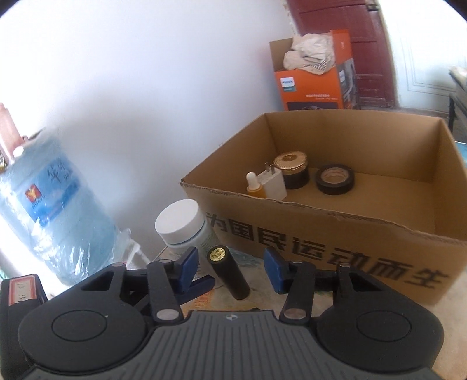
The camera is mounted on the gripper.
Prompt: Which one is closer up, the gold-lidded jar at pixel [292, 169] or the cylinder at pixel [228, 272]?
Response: cylinder

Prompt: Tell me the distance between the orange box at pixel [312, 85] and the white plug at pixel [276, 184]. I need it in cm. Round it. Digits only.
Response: 106

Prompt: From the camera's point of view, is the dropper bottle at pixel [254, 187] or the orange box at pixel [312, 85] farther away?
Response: orange box

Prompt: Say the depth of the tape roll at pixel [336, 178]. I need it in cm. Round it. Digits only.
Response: 31

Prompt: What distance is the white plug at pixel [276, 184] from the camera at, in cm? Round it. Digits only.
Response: 32

